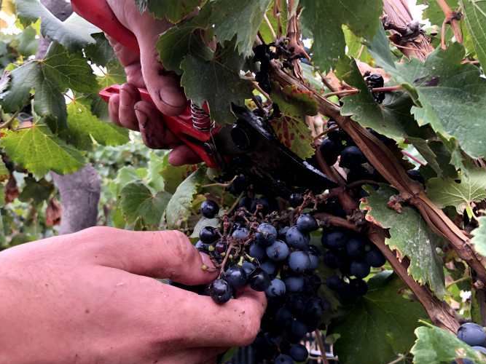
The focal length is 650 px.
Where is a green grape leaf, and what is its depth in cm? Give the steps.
Pixel: (409, 238)
Opposite edges: (369, 187), (445, 292)
Size in pixels = √((445 − 369)² + (292 − 187)²) = 130 px
Actual size ≈ 7.9 cm
Depth = focal length × actual size / size in pixels = 650 × 7.9 / 130 = 39.5 cm
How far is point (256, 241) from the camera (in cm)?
42.6
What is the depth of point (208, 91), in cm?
41.8
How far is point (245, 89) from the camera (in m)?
0.427
